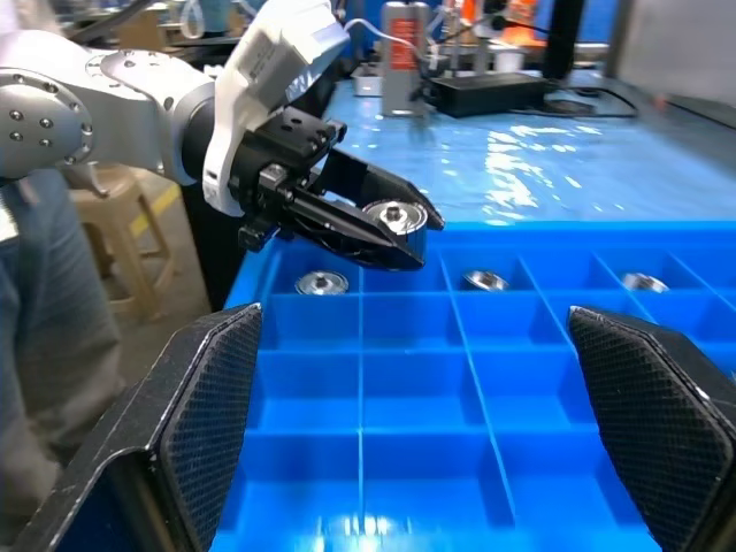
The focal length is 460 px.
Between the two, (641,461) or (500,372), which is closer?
(641,461)

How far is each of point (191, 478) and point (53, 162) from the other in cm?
24.3

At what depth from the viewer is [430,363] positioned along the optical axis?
0.228 m

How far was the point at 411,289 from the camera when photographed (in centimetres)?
31.3

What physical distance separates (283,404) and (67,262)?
529 millimetres

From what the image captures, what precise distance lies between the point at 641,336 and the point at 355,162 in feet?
0.691

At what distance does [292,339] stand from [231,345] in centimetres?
19.2

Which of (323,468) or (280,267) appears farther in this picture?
(280,267)

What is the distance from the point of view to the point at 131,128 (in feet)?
0.769

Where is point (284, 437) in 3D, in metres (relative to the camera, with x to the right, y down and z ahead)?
(-0.031, 0.068, 0.193)

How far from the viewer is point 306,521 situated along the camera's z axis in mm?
186

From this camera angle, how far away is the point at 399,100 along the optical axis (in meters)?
0.803

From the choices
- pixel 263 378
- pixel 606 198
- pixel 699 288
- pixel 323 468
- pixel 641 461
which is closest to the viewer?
pixel 641 461

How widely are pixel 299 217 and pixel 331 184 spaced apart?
6.1 cm

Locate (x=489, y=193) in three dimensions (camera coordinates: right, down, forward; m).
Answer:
(0.149, -0.096, 0.514)

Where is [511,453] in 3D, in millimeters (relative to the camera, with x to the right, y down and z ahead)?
(66, 75, 193)

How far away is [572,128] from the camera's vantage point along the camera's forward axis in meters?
0.768

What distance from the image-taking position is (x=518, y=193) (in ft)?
1.685

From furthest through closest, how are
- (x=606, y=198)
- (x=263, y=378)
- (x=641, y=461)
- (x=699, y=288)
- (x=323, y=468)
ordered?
(x=606, y=198)
(x=699, y=288)
(x=263, y=378)
(x=323, y=468)
(x=641, y=461)

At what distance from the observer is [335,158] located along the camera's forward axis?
0.877 ft

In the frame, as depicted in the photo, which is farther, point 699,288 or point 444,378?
point 699,288

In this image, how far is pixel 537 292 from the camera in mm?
268
